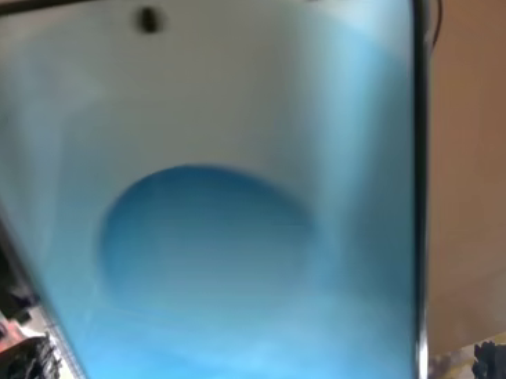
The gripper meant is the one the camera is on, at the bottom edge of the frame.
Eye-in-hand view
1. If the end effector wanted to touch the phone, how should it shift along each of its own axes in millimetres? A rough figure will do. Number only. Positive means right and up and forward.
[-11, 57, -10]
